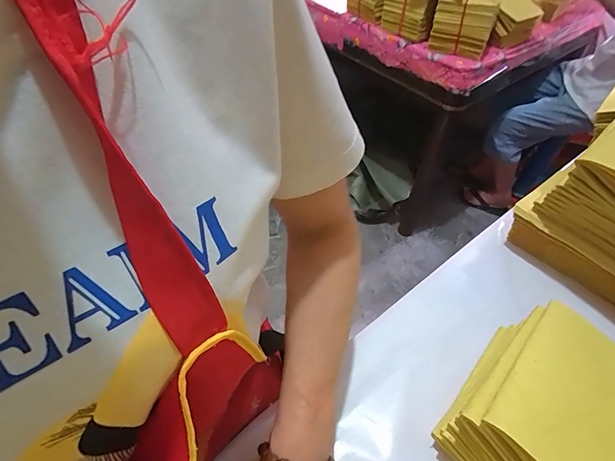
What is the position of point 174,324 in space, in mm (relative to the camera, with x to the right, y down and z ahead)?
(-58, 41, 164)

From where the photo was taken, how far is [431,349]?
1.418 ft

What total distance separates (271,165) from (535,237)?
1.453 ft

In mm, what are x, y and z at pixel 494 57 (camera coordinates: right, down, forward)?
(613, -568, 1196)

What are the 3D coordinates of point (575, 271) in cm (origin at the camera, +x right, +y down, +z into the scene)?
(35.8, 5.5, 48.3)

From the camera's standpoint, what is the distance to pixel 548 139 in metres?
1.624

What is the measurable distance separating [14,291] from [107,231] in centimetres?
3.7

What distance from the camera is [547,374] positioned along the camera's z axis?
31.8 cm

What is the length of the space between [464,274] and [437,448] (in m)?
0.224

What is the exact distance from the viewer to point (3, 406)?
0.136 metres

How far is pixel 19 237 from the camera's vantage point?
138mm

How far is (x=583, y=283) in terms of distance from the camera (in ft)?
1.602

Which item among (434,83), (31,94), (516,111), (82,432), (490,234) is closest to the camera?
(31,94)

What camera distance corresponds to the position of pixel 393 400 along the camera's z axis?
1.281 feet

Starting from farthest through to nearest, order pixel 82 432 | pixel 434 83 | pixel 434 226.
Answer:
pixel 434 226
pixel 434 83
pixel 82 432

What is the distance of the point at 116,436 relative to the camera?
0.168 m

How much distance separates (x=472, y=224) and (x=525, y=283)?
1.426 metres

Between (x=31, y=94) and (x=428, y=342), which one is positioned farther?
(x=428, y=342)

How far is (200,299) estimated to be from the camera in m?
0.166

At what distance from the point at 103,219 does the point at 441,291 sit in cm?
42.3

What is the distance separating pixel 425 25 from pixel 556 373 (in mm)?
1157

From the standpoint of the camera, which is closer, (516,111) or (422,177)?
(516,111)

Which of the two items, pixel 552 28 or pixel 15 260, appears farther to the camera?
pixel 552 28
